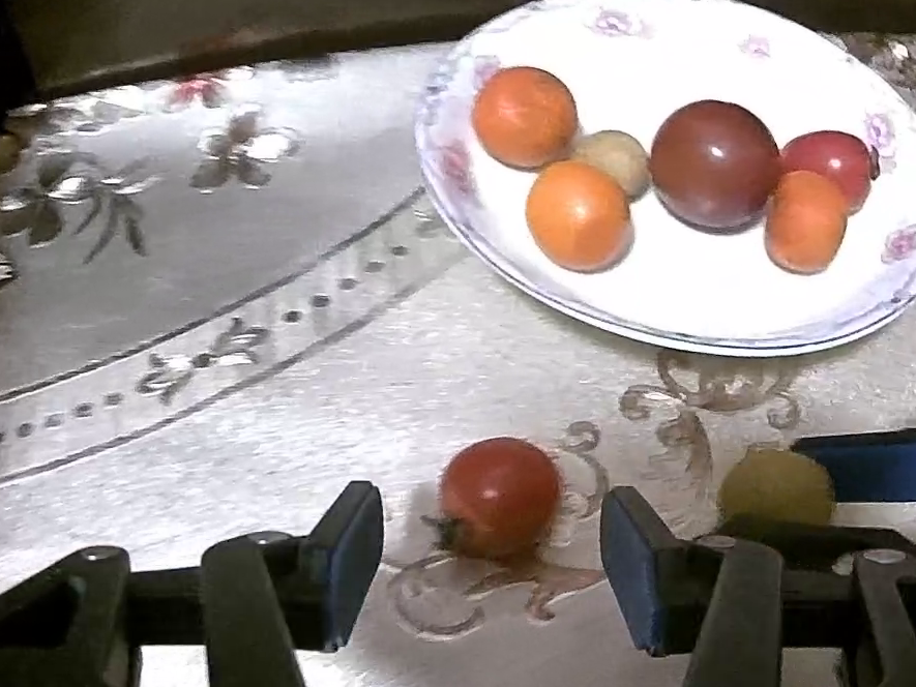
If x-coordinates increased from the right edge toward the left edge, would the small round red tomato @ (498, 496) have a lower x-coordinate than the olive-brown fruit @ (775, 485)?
no
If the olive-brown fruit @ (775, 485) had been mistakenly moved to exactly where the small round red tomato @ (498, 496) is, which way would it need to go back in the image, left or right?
right
